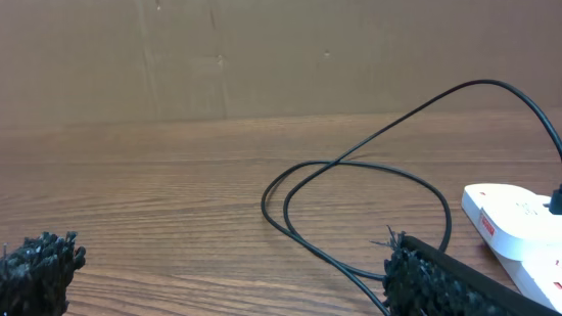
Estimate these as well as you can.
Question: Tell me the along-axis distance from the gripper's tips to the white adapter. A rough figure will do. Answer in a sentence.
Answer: Depth-wise, along the approach, the white adapter lies in front of the fingers by 5 inches.

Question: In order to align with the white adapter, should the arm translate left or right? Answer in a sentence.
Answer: Compared with the jaws, the white adapter is off to the right.

